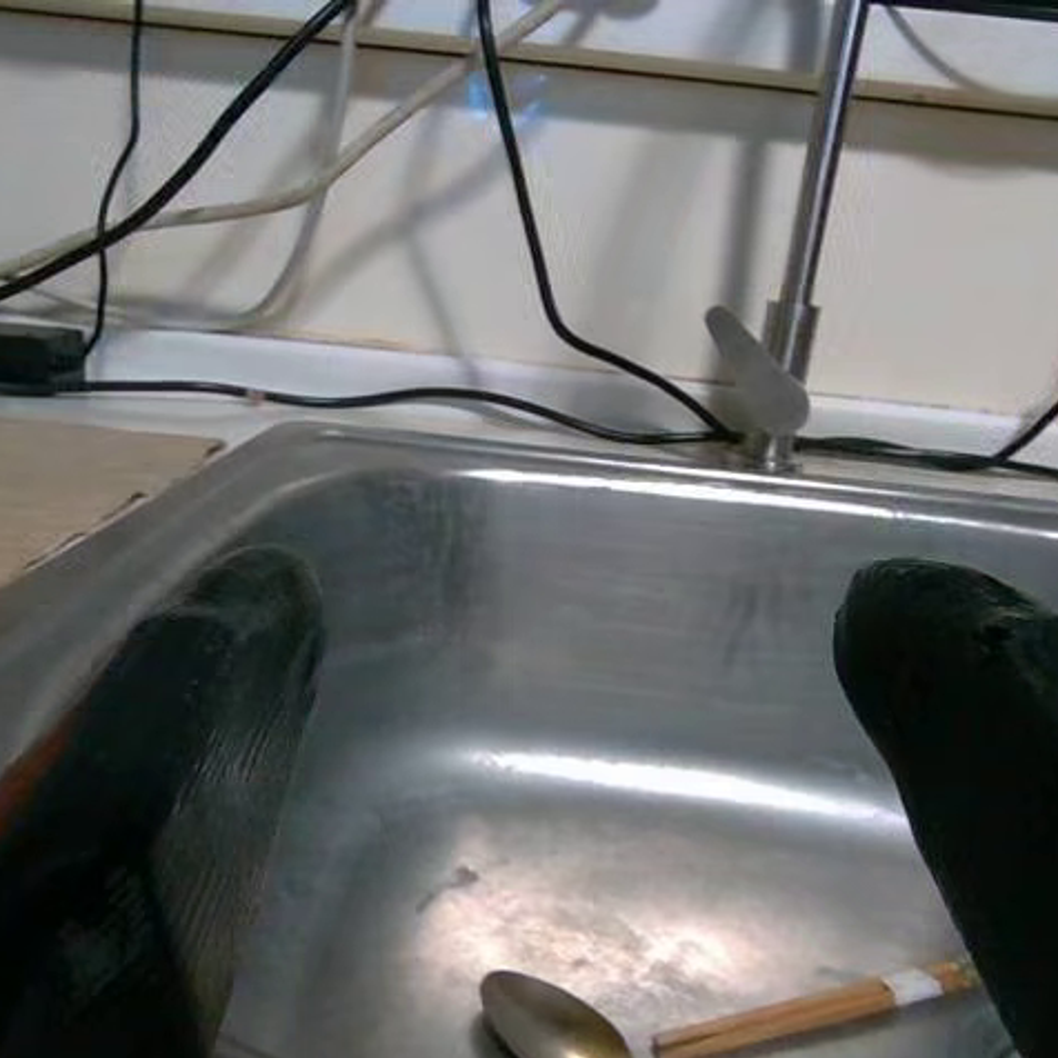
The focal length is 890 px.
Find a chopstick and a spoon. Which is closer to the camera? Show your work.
Chopstick: at (807, 1010), depth: about 37.3 cm
Spoon: at (552, 1023), depth: about 33.4 cm
Depths: 33.4 < 37.3
Answer: spoon
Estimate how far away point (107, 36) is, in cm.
49.5
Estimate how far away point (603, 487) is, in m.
0.462
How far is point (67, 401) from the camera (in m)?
0.496
